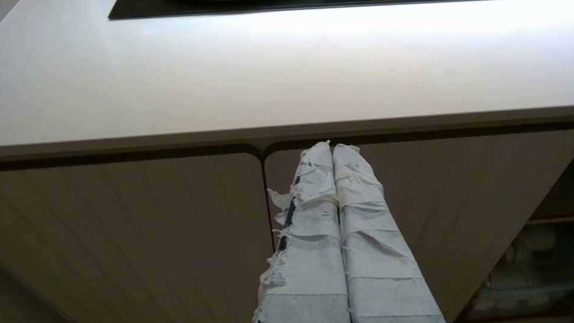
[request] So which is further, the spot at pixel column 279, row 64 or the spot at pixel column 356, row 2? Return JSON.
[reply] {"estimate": "spot at pixel column 356, row 2"}
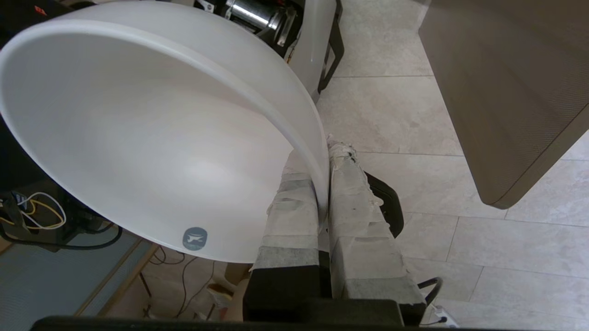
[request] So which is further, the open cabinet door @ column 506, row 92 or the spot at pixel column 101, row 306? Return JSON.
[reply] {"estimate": "spot at pixel column 101, row 306"}
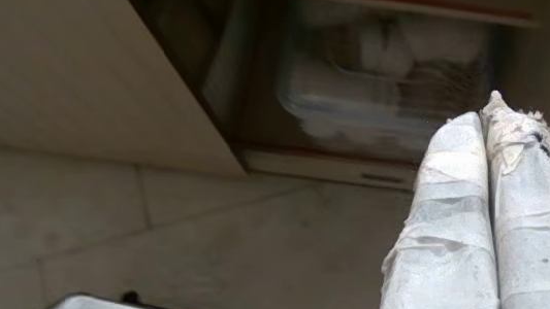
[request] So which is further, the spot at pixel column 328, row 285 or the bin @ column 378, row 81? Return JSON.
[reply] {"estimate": "spot at pixel column 328, row 285"}
